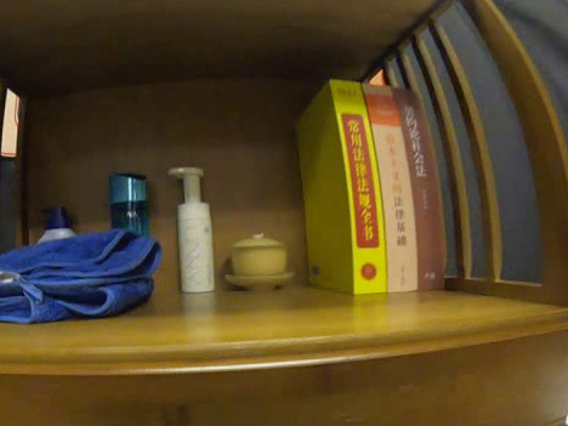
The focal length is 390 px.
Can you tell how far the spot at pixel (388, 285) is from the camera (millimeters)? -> approx. 495mm
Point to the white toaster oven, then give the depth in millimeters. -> not in frame
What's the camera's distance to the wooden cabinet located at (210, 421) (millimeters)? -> approx. 198mm
